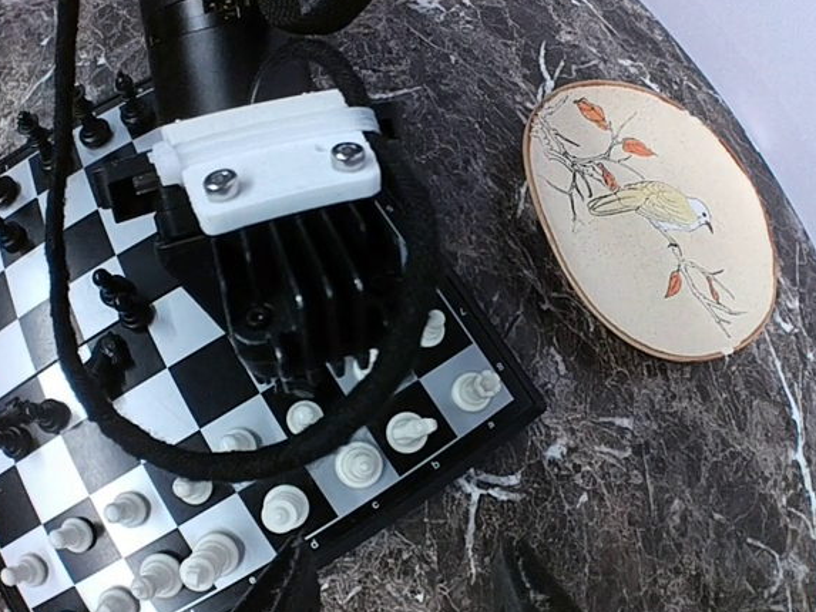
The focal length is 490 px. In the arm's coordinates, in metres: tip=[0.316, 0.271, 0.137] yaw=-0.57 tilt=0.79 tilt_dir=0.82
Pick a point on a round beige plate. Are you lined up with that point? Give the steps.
Round beige plate: pixel (652, 215)
Spot straight below the gripper: (360, 517)
Offset right in the image ≈ 0.179 m
Offset up in the image ≈ 0.167 m
Image right, in the arm's axes = (cos(yaw), sin(yaw)) = (cos(-0.57), sin(-0.57)) = (0.842, -0.540)
Image up, in the arm's axes = (-sin(yaw), cos(yaw)) = (0.540, 0.842)
Move = offset right * image right + offset up * image up = 0.179 * (0.842, -0.540) + 0.167 * (0.540, 0.842) = (0.241, 0.044) m
New position = tip + move = (0.316, 0.271) + (0.241, 0.044) = (0.557, 0.315) m
Length of the move = sqrt(0.241^2 + 0.044^2) = 0.245 m
Lined up (within 0.02 m)? 0.245 >= 0.02, so no
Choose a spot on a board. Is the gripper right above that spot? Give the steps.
Board: pixel (191, 390)
Spot straight below the gripper: (360, 517)
Offset right in the image ≈ -0.076 m
Offset up in the image ≈ 0.051 m
Image right, in the arm's axes = (cos(yaw), sin(yaw)) = (cos(-0.57), sin(-0.57)) = (0.842, -0.540)
Image up, in the arm's axes = (-sin(yaw), cos(yaw)) = (0.540, 0.842)
Move = offset right * image right + offset up * image up = -0.076 * (0.842, -0.540) + 0.051 * (0.540, 0.842) = (-0.036, 0.084) m
New position = tip + move = (0.316, 0.271) + (-0.036, 0.084) = (0.280, 0.355) m
Length of the move = sqrt((-0.036)^2 + 0.084^2) = 0.091 m
Lined up (within 0.02 m)? 0.091 >= 0.02, so no
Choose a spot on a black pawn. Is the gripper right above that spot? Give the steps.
Black pawn: pixel (4, 190)
Spot straight below the gripper: (360, 517)
Offset right in the image ≈ -0.206 m
Offset up in the image ≈ 0.149 m
Image right, in the arm's axes = (cos(yaw), sin(yaw)) = (cos(-0.57), sin(-0.57)) = (0.842, -0.540)
Image up, in the arm's axes = (-sin(yaw), cos(yaw)) = (0.540, 0.842)
Move = offset right * image right + offset up * image up = -0.206 * (0.842, -0.540) + 0.149 * (0.540, 0.842) = (-0.093, 0.237) m
New position = tip + move = (0.316, 0.271) + (-0.093, 0.237) = (0.223, 0.508) m
Length of the move = sqrt((-0.093)^2 + 0.237^2) = 0.255 m
Lined up (within 0.02 m)? 0.255 >= 0.02, so no
